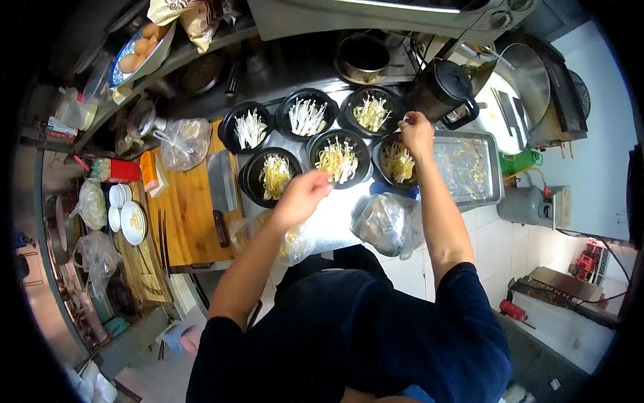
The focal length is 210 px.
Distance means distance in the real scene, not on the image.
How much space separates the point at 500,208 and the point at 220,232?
2.318 m

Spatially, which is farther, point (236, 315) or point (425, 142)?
point (425, 142)

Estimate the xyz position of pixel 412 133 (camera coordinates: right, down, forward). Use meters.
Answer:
(0.195, -0.149, 0.437)

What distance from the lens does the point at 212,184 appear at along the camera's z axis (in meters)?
0.619

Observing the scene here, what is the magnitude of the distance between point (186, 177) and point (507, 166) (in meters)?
2.312

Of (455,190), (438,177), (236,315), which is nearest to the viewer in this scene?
(236,315)

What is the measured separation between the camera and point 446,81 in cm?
42.4

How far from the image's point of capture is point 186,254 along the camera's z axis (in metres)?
0.605

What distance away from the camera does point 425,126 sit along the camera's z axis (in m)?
0.434

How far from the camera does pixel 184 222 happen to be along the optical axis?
0.604 m

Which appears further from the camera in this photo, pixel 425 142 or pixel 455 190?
pixel 455 190

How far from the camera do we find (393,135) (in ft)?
2.035

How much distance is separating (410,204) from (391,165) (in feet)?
0.494

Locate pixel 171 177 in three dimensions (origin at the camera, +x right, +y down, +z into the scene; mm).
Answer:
(-592, -76, 608)

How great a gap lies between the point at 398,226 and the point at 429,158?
0.190 m

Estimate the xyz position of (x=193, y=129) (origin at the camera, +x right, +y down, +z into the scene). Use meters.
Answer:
(-0.419, -0.210, 0.516)

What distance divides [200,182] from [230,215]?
0.166m

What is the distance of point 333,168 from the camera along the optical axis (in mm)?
610

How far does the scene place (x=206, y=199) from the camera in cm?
60.3

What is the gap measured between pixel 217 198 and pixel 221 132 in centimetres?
21.7

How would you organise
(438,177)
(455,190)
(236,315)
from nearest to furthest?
(236,315) → (438,177) → (455,190)

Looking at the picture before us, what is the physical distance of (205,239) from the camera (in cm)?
60.5
